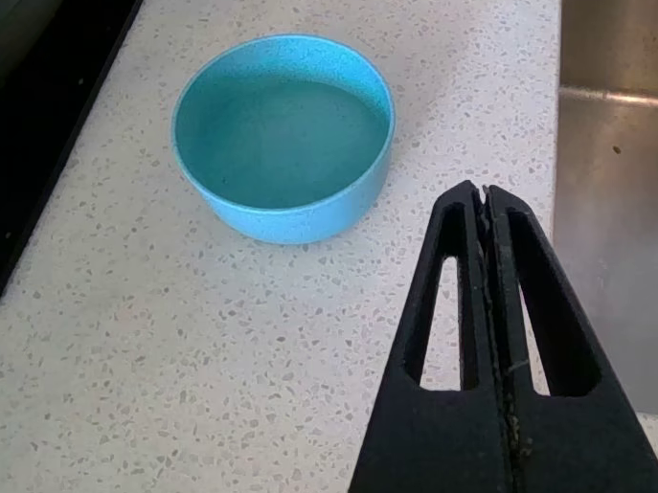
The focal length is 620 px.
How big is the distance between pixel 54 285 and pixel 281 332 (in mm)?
134

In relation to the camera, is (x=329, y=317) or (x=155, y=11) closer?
(x=329, y=317)

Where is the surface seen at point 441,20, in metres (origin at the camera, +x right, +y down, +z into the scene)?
(0.079, -0.159, 0.424)

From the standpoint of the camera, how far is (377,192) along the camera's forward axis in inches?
14.03

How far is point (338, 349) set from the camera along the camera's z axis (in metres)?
0.34

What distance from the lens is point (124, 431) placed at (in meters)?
0.34

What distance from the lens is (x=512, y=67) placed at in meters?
0.40

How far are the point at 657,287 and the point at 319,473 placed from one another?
0.27 m

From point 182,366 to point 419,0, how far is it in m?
0.29

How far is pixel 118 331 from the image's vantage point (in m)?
0.36

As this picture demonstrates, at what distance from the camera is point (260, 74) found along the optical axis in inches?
15.04

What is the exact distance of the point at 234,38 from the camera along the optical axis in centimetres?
43.6

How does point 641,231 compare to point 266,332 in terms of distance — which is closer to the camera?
point 266,332

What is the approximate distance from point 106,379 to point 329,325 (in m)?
0.12

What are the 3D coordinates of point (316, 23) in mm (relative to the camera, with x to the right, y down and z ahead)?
(-8, -156, 434)

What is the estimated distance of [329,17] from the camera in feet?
1.43

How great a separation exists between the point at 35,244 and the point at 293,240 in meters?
0.15

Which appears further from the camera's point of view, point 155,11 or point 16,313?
point 155,11

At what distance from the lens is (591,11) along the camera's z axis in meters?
0.45

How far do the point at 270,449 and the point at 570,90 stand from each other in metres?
0.38

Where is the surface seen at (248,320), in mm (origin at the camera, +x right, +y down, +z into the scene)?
(-43, 41, 353)
